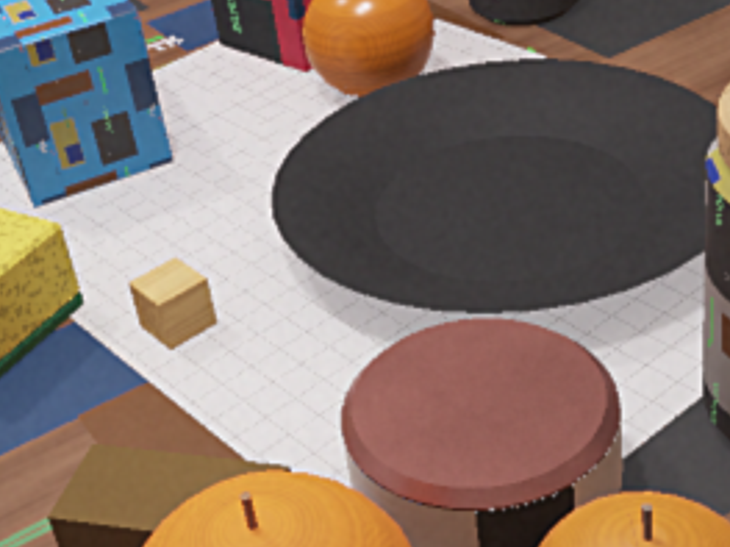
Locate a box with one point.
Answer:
(59, 68)

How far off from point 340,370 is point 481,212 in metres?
0.10

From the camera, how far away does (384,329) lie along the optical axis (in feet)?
1.60

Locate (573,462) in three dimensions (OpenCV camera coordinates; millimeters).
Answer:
(59, 53, 373)

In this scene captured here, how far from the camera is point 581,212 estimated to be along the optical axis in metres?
0.53

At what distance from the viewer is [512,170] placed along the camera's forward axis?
22.03 inches

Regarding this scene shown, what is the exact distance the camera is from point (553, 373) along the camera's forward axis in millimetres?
403

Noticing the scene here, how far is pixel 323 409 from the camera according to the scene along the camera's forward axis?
0.46 metres

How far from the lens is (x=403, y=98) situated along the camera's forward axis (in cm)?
59.7

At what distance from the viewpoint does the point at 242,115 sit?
0.64 meters

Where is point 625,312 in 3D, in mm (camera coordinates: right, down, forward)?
(95, 14, 479)

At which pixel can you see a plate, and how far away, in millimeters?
[501,187], 550 millimeters

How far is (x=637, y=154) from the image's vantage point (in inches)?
21.76
